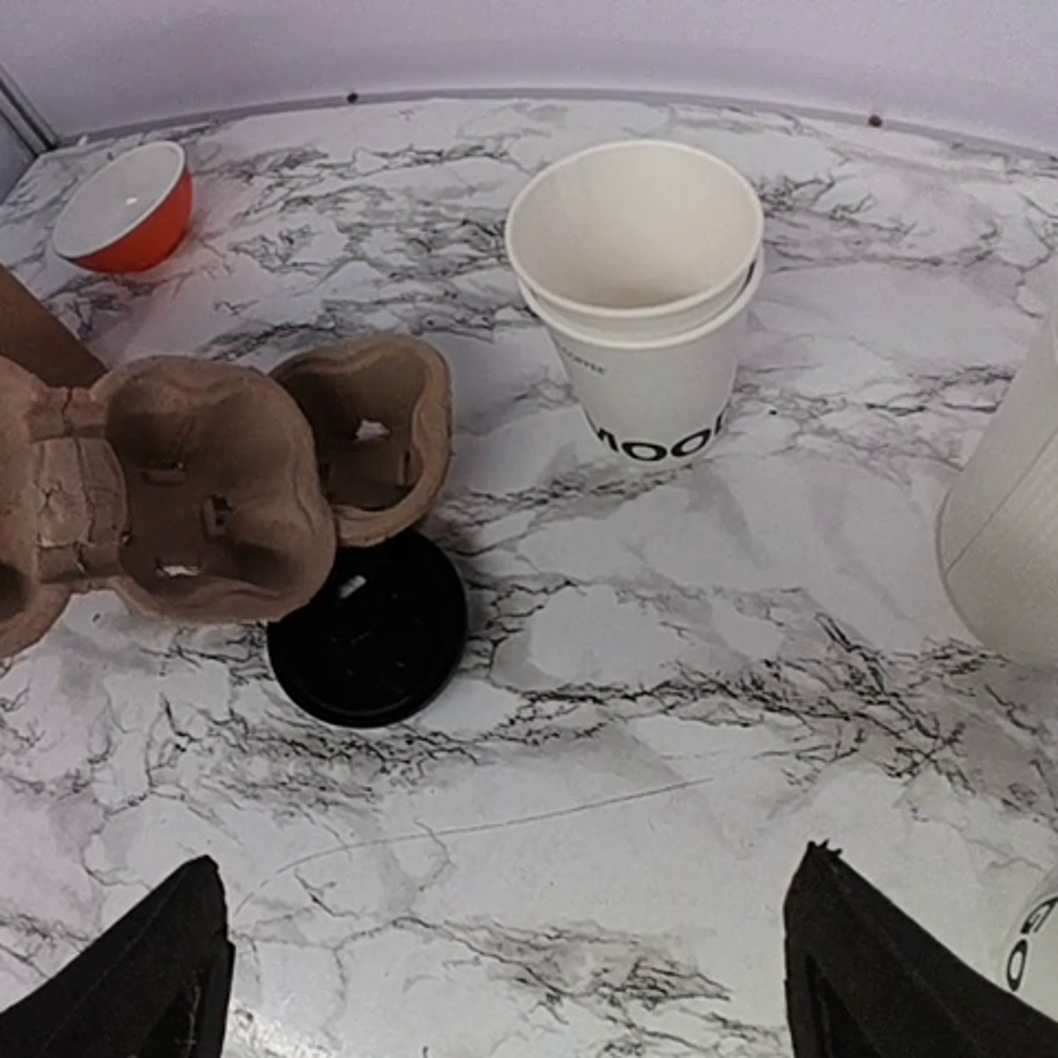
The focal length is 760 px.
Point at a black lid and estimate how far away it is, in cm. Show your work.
Location: (373, 649)
Endpoints: (307, 711), (447, 558)
Span in pixels = sqrt((447 - 307)**2 + (711 - 558)**2) = 207 px
True span ~ 8.9 cm
Depth = focal length * true span / span in pixels = 760 * 8.9 / 207 = 32.7 cm
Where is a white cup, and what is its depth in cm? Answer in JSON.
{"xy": [633, 241], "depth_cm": 26.8}
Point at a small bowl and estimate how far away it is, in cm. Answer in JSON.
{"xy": [117, 241], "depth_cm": 44.0}
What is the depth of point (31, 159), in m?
0.700
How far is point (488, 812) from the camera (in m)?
0.292
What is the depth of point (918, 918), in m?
0.233
